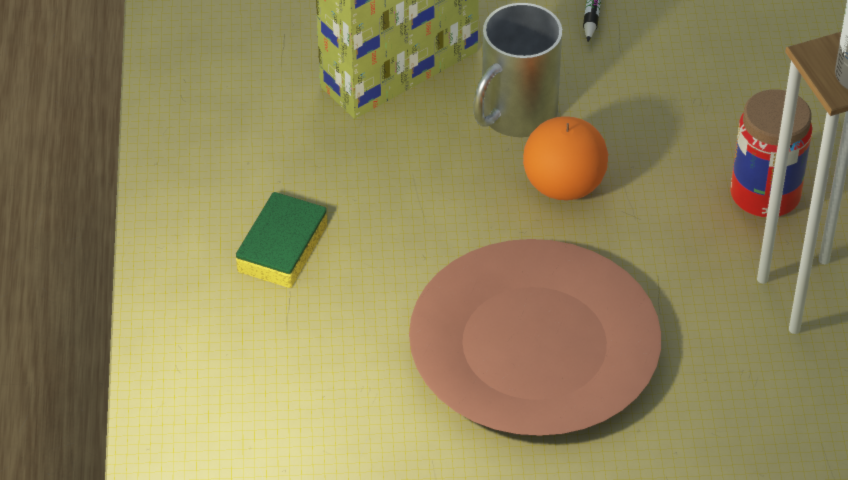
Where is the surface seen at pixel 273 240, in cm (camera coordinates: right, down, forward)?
(-14.6, 0.0, 233.8)

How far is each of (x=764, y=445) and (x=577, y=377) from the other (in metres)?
0.185

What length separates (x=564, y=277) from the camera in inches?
91.74

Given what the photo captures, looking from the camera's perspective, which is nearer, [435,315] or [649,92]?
[435,315]

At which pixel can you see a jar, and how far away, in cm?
(764, 152), 231.8 cm

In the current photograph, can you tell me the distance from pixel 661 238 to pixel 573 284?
111mm

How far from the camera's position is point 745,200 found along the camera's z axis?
7.808 ft

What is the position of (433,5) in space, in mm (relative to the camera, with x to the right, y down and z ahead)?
(10, -238, 2448)

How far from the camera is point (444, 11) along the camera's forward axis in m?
2.466

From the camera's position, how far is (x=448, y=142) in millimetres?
2461

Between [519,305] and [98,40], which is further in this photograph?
[98,40]

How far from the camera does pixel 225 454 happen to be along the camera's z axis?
2.203 metres

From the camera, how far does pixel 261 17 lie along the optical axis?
258.4 cm

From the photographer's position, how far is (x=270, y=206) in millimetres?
2367

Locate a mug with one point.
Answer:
(519, 69)

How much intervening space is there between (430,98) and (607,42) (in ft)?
0.673

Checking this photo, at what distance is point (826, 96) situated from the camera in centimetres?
207.0

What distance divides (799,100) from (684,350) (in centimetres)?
27.1

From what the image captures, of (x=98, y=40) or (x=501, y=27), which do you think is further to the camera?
(x=98, y=40)
